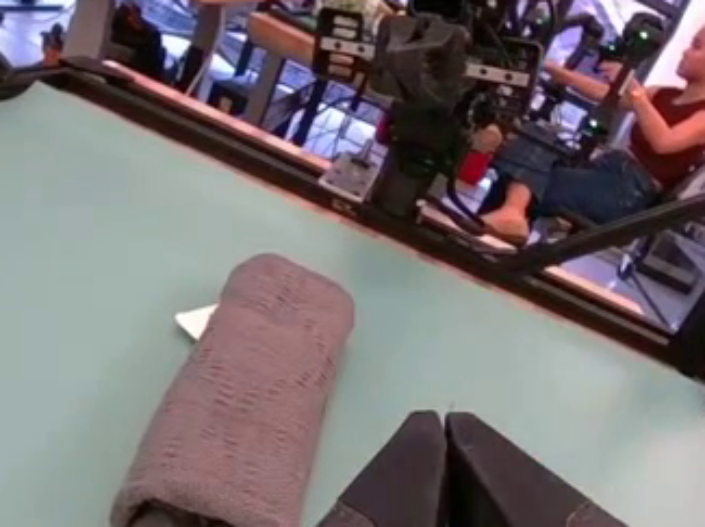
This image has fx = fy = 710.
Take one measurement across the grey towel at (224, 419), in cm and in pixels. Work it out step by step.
Actual size ≈ 7.4 cm
Endpoints: (166, 394), (313, 458)
Size in the image = sqrt((313 - 166)^2 + (458 - 394)^2) = 160 px
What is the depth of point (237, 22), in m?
2.076
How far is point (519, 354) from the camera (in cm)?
61.5
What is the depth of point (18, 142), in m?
0.557
